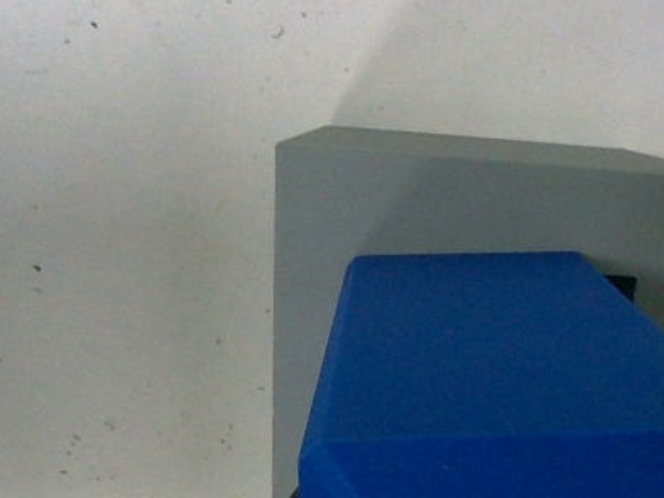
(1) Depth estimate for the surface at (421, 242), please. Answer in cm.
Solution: ~12.8 centimetres.
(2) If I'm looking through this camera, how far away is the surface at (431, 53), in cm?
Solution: ~19.3 centimetres.
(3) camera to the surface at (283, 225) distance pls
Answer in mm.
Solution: ~132 millimetres.
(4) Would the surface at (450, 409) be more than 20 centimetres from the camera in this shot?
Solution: No.
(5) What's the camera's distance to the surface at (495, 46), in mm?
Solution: ~190 millimetres.
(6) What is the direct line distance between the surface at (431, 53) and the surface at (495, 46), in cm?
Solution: ~1.8 centimetres.
